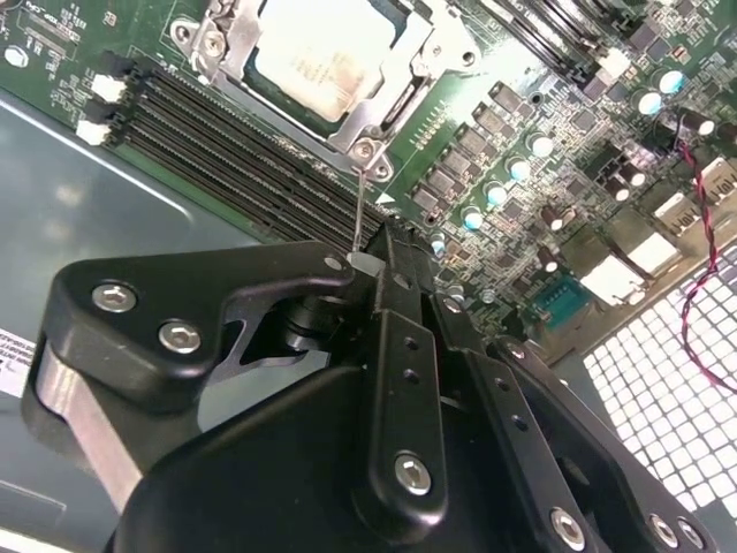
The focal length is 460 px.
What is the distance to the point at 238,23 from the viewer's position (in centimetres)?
16.5

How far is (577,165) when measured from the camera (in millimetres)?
194

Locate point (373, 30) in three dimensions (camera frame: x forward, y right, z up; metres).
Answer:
(0.164, 0.003, 0.088)

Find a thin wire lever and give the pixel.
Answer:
(359, 207)

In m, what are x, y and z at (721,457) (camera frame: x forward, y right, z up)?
(0.139, 0.109, -0.056)

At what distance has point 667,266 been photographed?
0.613 feet

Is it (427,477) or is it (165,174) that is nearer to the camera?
(427,477)

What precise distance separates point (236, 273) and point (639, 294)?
175 millimetres

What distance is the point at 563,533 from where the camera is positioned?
6.2 centimetres

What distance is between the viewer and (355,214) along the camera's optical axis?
21.0cm

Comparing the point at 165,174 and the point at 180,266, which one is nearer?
the point at 180,266

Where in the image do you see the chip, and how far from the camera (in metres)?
[309,55], 0.168 metres

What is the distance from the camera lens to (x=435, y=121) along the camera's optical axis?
0.613ft

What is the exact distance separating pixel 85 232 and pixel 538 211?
0.682 ft

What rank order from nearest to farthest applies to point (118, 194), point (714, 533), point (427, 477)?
point (427, 477), point (714, 533), point (118, 194)

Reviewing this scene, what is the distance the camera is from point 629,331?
191mm

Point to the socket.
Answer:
[217,48]

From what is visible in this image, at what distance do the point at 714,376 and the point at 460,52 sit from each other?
0.458ft

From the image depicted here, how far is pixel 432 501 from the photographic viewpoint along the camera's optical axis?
60 mm

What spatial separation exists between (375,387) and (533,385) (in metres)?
0.047
